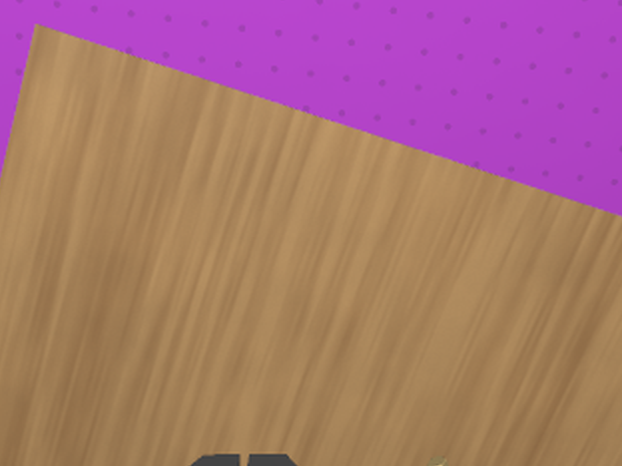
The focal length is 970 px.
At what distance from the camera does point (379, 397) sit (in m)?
0.416

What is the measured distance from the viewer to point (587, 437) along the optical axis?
1.380 feet

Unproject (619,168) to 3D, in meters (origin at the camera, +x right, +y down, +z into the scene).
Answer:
(0.119, -0.025, 0.374)

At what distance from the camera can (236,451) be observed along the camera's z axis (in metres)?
0.428

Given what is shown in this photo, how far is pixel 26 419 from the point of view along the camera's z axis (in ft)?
1.393

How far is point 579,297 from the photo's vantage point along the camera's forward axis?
395 millimetres

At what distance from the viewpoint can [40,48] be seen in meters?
0.362

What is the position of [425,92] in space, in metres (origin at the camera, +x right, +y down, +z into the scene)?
(0.043, -0.053, 0.365)

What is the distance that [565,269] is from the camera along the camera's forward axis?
39.1 cm

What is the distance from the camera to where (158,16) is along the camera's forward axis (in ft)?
1.170

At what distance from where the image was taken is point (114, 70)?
36.4cm
